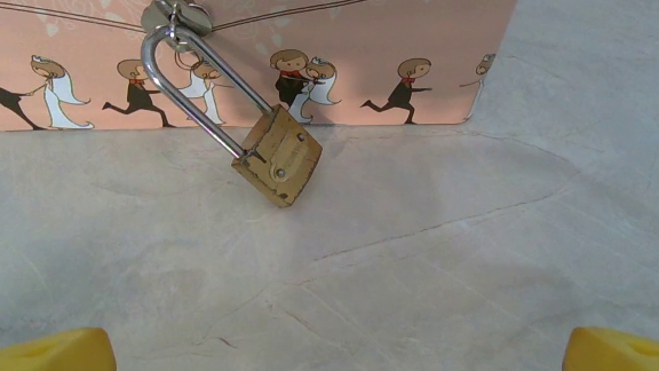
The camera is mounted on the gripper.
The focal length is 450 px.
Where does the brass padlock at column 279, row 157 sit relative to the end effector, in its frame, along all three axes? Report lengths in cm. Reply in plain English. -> 2.0 cm left, 1.0 cm up and 8.3 cm forward in the hand's frame.
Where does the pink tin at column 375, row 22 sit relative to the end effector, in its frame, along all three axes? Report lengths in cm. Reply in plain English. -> 1.4 cm right, 5.5 cm up and 9.5 cm forward in the hand's frame.
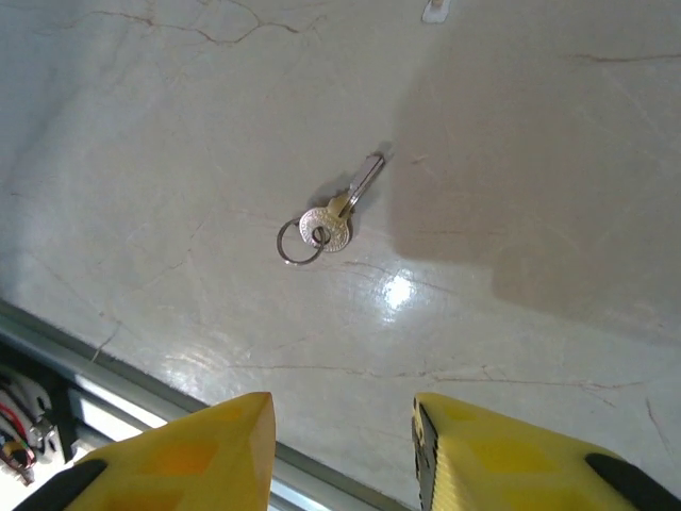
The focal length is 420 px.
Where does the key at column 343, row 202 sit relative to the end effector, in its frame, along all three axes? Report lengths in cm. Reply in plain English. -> 0.0 cm right, 3.3 cm up and 4.7 cm forward in the hand's frame.
